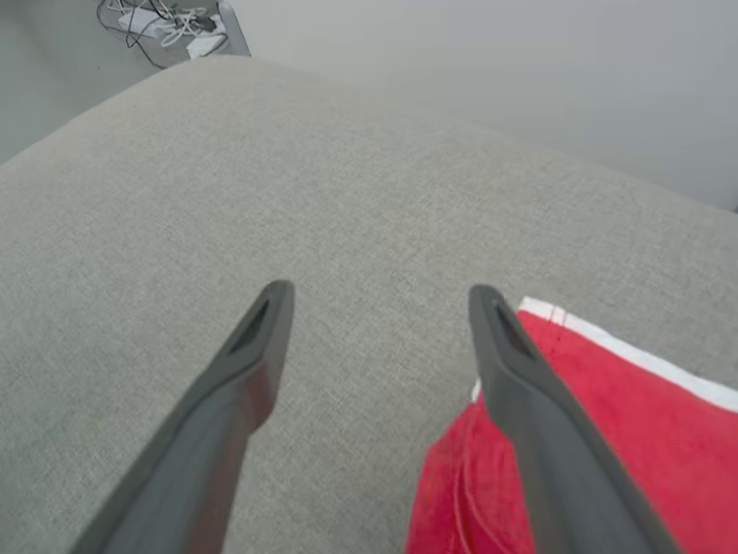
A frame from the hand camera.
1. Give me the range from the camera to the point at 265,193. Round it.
I'd say 32 centimetres.
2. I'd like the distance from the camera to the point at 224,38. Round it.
Depth: 144 centimetres.
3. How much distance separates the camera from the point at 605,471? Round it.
Depth: 6 centimetres.
